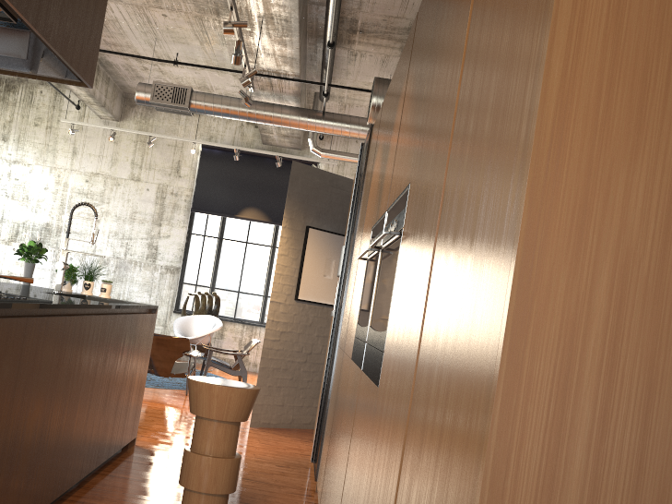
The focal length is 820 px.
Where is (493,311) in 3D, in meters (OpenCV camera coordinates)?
(0.28, 0.10, 1.45)

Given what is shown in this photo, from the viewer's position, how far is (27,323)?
383 centimetres

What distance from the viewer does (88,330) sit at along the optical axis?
497 cm

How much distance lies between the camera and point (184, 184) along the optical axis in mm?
16826

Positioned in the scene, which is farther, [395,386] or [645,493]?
[395,386]

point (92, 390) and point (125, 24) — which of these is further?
point (125, 24)

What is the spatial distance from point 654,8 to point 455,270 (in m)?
0.71

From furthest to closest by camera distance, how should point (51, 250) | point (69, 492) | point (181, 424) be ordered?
point (51, 250), point (181, 424), point (69, 492)

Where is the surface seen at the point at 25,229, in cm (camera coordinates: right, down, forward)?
(-643, -47, 1662)

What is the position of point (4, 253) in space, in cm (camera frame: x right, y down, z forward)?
(-686, 3, 1657)

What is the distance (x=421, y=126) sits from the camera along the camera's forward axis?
3098 mm

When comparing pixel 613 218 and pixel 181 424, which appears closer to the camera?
pixel 613 218

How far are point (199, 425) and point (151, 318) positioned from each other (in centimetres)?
280

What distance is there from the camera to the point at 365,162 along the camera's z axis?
6.76m

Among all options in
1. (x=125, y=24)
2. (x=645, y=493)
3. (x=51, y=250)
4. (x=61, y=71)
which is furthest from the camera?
(x=51, y=250)

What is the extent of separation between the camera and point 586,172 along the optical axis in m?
1.37

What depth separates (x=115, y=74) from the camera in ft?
50.6

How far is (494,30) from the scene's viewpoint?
1.90 meters

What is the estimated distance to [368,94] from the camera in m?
14.2

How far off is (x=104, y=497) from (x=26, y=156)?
12939 millimetres

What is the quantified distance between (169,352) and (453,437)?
9961 millimetres

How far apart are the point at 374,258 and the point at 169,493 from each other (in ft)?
8.32

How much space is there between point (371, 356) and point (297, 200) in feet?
20.2
